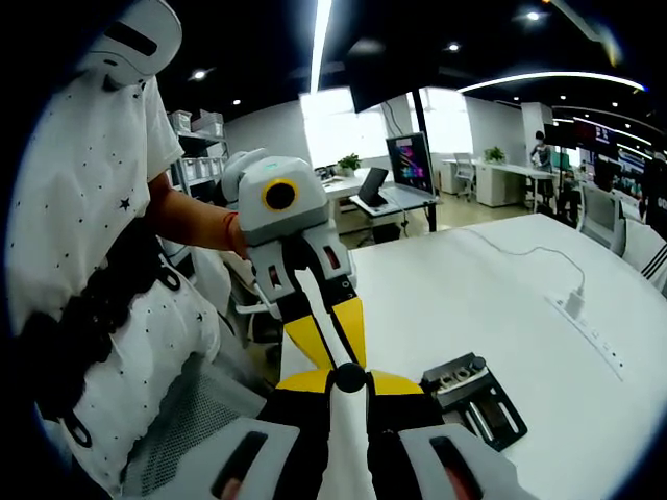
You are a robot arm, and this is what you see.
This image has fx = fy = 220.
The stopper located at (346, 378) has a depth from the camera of 4.5 inches.
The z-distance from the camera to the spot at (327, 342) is 15.2 inches.
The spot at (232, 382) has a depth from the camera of 9.6 inches.
